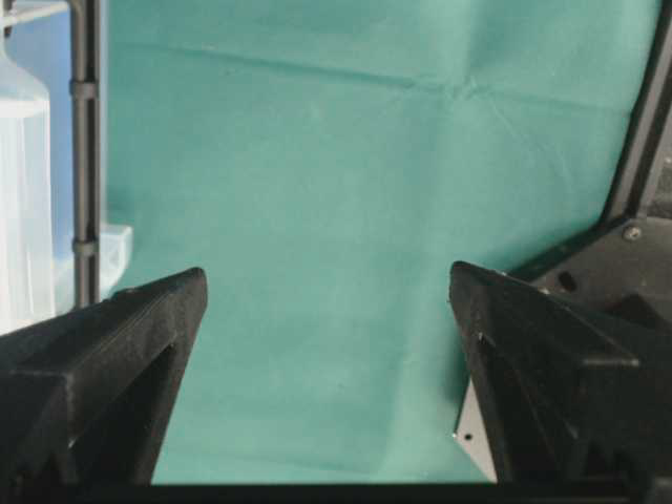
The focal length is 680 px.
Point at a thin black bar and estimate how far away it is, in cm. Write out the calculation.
Location: (85, 159)
Endpoints: (72, 153), (100, 153)
Apparent size = 100 − 72 = 28 px
Actual size ≈ 1.0 cm
Depth = focal length × actual size / apparent size = 680 × 1.0 / 28 = 24.3 cm
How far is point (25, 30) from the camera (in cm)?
21.3
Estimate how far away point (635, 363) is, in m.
0.09
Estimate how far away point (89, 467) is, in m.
0.11
